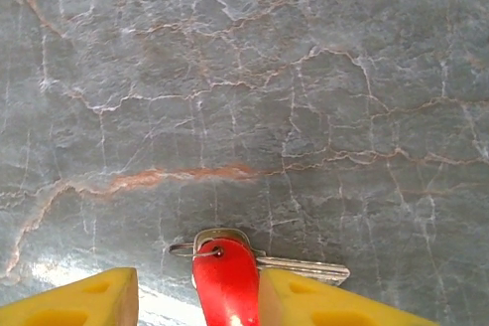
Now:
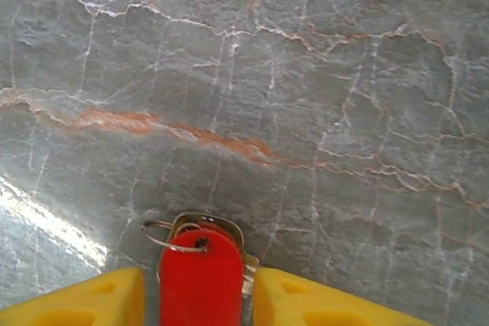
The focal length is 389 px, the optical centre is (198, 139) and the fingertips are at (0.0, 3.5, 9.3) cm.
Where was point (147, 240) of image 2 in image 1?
[179, 260]
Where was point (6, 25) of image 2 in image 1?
[46, 139]
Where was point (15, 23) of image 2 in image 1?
[52, 135]
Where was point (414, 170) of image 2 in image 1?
[360, 149]
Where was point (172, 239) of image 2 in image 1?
[195, 253]
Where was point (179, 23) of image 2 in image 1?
[157, 100]
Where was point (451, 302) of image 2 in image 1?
[431, 243]
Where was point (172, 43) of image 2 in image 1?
[156, 115]
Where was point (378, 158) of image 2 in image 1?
[330, 148]
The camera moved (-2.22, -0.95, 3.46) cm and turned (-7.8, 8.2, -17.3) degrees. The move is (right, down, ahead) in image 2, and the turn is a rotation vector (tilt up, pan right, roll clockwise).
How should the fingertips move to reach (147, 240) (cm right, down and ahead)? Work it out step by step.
In image 1: (179, 260)
Lens distortion: small
Without the rotation = (179, 260) rotated by (7.8, -8.2, 17.3) degrees = (97, 188)
Shift in y = 188 - 240 = -52 px
Pixels from centre = 188 - 139 = 49 px
Depth = (focal length × move down - pixels from centre × move ahead) / shift = (389 × (-0.95) - 49 × 3.46) / (-52) = (-369.55 - 169.54) / (-52) = -539.09 / (-52) = 10.4 cm
Right of the camera = (x - centre x) × depth / focal length = (147 - 198) × 10.4 / 389 = -1.4 cm
Down from the camera = (y - centre y) × depth / focal length = (240 - 139) × 10.4 / 389 = 2.7 cm
Offset = (right, down, depth) - fingertips = (-1.4, 2.7, 10.4) - (0.0, 3.5, 9.3) = (-1.4, -0.8, 1.1) cm
If I closed now, would that point be between the fingertips? maybe
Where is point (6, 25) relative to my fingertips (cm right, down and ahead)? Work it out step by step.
In image 1: (46, 139)
Lens distortion: small
Without the rotation = (46, 139) rotated by (7.8, -8.2, 17.3) degrees = (-9, 26)
Shift in x = -9 - 6 = -15 px
Pixels from centre = -9 - 198 = -207 px
Depth = (focal length × move right - pixels from centre × move ahead) / shift = (389 × (-2.22) - (-207) × 3.46) / (-15) = (-863.58 - (-716.22)) / (-15) = -147.36 / (-15) = 9.8 cm
Right of the camera = (x - centre x) × depth / focal length = (6 - 198) × 9.8 / 389 = -4.8 cm
Down from the camera = (y - centre y) × depth / focal length = (25 - 139) × 9.8 / 389 = -2.9 cm
Offset = (right, down, depth) - fingertips = (-4.8, -2.9, 9.8) - (0.0, 3.5, 9.3) = (-4.8, -6.4, 0.5) cm
If I closed now, would that point be between the fingertips? no
